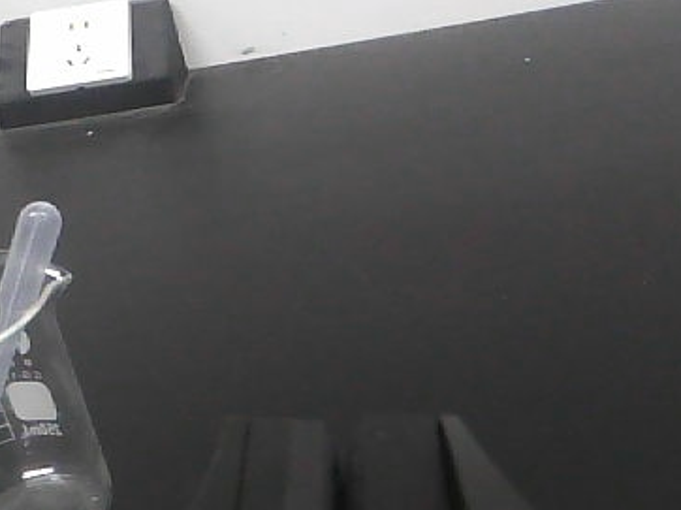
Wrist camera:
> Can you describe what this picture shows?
A mostly bare black bench is seen from above, with a clear glass vessel holding a translucent plastic tube at the left, a white power socket at the top left, and dark gripper fingers at the bottom edge.
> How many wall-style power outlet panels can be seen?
There is one power outlet panel.
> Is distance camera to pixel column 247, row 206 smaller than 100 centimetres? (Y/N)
Y
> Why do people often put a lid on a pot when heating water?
A lid traps heat, so the water boils sooner.
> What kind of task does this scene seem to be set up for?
Handling laboratory equipment
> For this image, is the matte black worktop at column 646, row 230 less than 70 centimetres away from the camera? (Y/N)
Y
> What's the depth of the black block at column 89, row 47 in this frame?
77.4 centimetres
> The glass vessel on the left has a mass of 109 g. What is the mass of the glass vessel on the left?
109 g
